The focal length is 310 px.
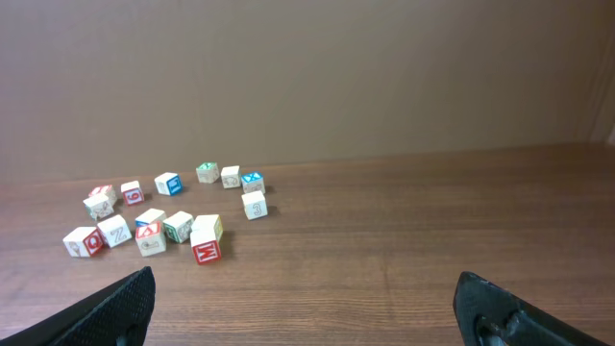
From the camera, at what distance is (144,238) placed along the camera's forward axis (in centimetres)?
40.0

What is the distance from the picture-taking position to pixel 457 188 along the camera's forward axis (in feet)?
1.60

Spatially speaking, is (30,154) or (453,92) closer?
(453,92)

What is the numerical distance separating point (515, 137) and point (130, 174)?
79.1 cm

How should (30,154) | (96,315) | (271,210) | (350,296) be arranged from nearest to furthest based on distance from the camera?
(96,315)
(350,296)
(271,210)
(30,154)

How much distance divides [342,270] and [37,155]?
69.1 cm

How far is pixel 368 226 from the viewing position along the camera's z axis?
1.388 feet

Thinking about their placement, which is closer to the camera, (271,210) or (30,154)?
(271,210)

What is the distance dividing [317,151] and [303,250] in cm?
27.7

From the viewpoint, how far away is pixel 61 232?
483mm

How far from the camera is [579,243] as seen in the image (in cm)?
35.5

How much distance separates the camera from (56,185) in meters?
0.65

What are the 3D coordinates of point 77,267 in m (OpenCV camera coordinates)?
(-0.296, 0.124, 0.401)

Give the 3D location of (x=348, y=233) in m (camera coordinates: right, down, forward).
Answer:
(0.058, 0.081, 0.414)

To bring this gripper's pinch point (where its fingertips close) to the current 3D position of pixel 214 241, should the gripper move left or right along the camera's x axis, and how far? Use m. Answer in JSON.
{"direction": "left", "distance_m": 0.109}

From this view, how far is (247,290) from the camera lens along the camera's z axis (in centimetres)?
33.9

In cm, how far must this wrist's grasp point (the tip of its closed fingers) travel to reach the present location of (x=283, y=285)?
26.2

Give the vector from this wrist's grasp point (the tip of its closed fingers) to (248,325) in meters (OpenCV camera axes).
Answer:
(-0.054, 0.113, 0.205)

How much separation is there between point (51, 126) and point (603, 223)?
925 millimetres

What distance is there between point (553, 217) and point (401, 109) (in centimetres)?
29.3

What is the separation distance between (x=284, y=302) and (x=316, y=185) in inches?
9.83

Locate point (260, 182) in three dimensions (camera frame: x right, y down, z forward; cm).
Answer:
(-7.3, 1.6, 52.0)

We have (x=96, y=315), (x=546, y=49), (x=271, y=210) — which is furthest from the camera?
(x=546, y=49)

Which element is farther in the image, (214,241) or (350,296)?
(214,241)

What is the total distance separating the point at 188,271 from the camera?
0.38m

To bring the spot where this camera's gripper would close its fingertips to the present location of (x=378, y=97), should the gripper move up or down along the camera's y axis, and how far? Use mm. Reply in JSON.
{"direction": "up", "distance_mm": 173}

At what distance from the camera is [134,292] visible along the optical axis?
8.4cm
